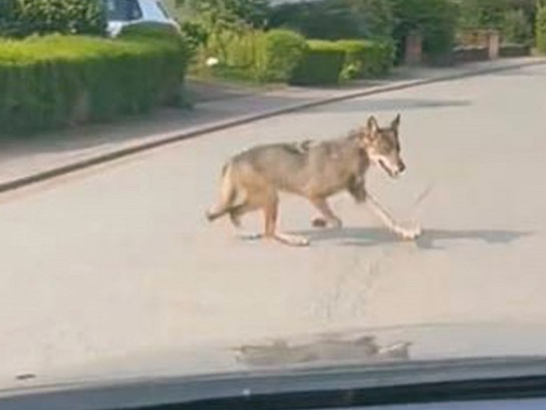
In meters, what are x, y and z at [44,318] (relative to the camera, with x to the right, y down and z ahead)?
(-1.19, 0.59, 7.64)

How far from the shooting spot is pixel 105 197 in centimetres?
1285

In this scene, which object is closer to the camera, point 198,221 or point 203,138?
point 198,221

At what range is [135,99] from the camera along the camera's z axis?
67.9 feet

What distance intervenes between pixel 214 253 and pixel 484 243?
1916 mm

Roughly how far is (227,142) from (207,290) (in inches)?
366

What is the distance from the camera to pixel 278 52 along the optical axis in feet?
91.7

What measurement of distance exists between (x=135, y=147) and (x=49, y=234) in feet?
20.6

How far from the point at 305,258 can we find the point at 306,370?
7.08m

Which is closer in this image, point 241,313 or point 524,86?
point 241,313

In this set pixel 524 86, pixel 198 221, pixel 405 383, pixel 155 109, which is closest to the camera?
pixel 405 383

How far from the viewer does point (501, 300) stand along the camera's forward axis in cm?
794

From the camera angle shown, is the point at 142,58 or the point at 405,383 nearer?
the point at 405,383

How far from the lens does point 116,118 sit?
65.9ft

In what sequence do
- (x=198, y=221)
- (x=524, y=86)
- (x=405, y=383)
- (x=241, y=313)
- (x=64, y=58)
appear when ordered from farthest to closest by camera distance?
1. (x=524, y=86)
2. (x=64, y=58)
3. (x=198, y=221)
4. (x=241, y=313)
5. (x=405, y=383)

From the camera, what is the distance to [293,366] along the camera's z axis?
2463mm

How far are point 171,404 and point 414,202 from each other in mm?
10335

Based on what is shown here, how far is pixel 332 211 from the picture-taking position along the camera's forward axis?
10713mm

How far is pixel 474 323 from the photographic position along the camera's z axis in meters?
3.32

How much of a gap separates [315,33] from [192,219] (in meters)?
21.3

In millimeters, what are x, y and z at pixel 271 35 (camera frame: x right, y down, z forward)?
(-29, -3234, 27765)

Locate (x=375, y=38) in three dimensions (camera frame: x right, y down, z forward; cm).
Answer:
(232, -375, 3271)

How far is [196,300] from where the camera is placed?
8.09m
